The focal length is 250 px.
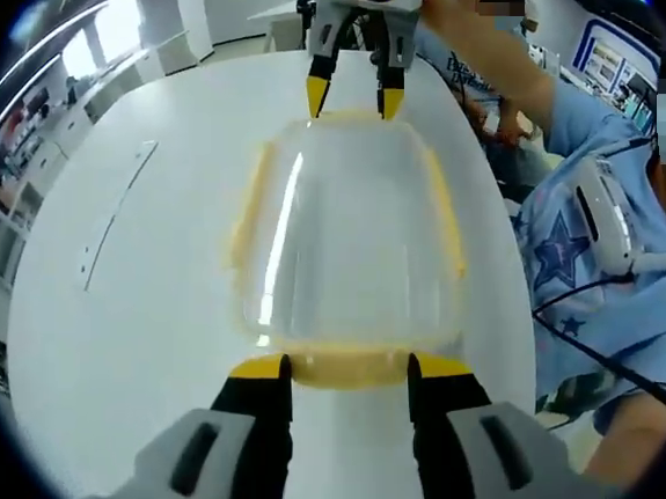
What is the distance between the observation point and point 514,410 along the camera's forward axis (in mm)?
48

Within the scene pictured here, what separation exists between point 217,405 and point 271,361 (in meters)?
0.036

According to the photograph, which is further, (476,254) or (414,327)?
(476,254)

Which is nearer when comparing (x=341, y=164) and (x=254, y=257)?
(x=254, y=257)

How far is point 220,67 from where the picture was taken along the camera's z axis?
0.511 m

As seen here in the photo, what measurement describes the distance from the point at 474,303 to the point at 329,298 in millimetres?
137

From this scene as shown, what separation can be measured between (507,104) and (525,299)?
795 millimetres

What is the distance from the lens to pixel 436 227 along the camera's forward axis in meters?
0.238

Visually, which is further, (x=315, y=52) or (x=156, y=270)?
(x=156, y=270)

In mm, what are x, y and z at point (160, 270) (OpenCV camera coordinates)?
(-193, 25, 222)

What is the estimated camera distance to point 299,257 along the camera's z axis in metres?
0.228

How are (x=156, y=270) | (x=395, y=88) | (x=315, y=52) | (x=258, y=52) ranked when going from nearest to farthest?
(x=315, y=52)
(x=395, y=88)
(x=156, y=270)
(x=258, y=52)

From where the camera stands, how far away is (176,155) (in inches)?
12.30

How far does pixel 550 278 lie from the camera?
9.43 inches

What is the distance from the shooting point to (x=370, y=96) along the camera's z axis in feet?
1.207

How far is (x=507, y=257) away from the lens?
22.1 cm

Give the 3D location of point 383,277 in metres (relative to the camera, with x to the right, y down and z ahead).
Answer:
(0.046, 0.025, 0.217)

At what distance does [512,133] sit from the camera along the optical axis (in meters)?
0.610

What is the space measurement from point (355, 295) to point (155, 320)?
20.7 centimetres

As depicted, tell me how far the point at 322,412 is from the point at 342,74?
0.561 m

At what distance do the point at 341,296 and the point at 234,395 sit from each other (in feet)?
0.472

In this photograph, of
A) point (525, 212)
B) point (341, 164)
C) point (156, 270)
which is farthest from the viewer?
point (525, 212)

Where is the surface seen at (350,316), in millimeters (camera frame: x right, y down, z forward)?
(14, 57, 201)
